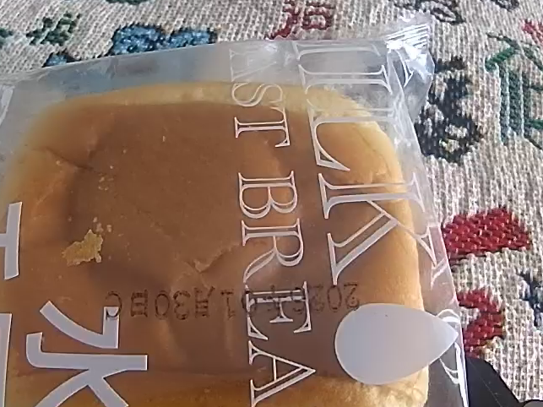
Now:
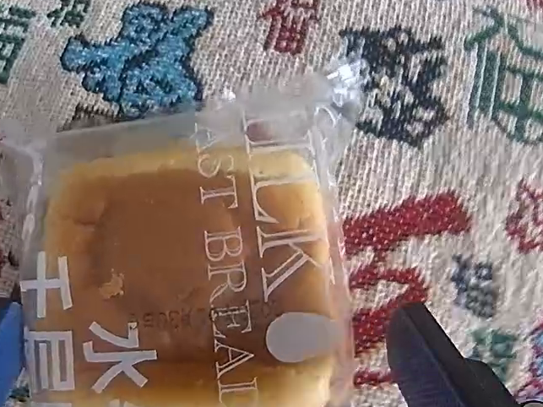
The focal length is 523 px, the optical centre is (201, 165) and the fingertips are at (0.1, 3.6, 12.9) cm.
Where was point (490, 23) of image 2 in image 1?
[505, 46]
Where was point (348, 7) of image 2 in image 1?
[363, 27]
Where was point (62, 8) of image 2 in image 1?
[43, 28]
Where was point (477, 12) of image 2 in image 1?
[491, 37]
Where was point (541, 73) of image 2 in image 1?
out of view
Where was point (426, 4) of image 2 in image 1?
[442, 28]
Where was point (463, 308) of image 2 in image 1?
out of view
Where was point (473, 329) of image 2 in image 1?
out of view
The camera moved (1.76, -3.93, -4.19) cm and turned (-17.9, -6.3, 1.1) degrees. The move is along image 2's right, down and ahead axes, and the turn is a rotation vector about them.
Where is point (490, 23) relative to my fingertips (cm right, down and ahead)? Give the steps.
In image 1: (505, 46)
Lens distortion: large, but it has little effect on this depth
Corrected for the turn = (505, 46) rotated by (17.9, 6.3, -1.1) degrees = (636, -174)
Parallax in y = -174 - 23 = -197 px
Pixels from centre = -174 - 165 = -339 px
Depth = (focal length × move down - pixels from centre × move ahead) / parallax = (523 × (-3.93) - (-339) × (-4.19)) / (-197) = (-2055.39 - 1420.41) / (-197) = -3475.8 / (-197) = 17.6 cm
Right of the camera ≈ 11.2 cm
Down from the camera ≈ -5.6 cm
Offset = (right, down, depth) - fingertips = (11.2, -5.6, 17.6) - (0.1, 3.6, 12.9) = (11.1, -9.2, 4.7) cm
Between the fingers? no
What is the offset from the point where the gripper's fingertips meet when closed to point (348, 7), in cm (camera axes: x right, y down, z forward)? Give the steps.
In image 1: (363, 27)
Lens distortion: large, but it has little effect on this depth
Corrected for the turn = (363, 27) rotated by (17.9, 6.3, -1.1) degrees = (455, -187)
Parallax in y = -187 - 7 = -194 px
Pixels from centre = -187 - 165 = -352 px
Depth = (focal length × move down - pixels from centre × move ahead) / parallax = (523 × (-3.93) - (-352) × (-4.19)) / (-194) = (-2055.39 - 1474.88) / (-194) = -3530.27 / (-194) = 18.2 cm
Right of the camera ≈ 5.4 cm
Down from the camera ≈ -5.9 cm
Offset = (right, down, depth) - fingertips = (5.4, -5.9, 18.2) - (0.1, 3.6, 12.9) = (5.3, -9.5, 5.3) cm
Between the fingers? no
